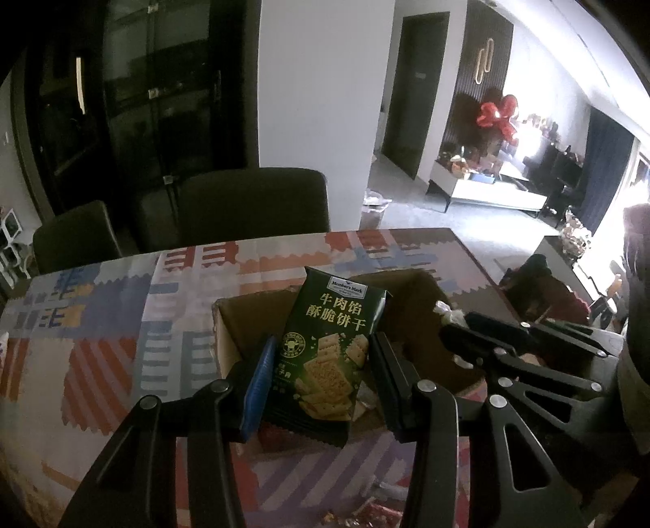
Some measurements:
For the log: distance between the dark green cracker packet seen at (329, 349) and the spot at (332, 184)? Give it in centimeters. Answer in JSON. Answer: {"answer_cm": 132.5}
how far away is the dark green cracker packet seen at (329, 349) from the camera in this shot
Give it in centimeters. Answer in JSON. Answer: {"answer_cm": 11.4}
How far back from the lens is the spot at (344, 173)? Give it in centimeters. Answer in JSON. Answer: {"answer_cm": 128.4}
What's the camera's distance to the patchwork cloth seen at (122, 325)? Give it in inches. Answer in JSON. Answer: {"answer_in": 13.6}
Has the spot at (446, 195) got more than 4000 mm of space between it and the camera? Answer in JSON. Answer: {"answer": false}
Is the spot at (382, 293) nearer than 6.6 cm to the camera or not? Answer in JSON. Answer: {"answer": false}
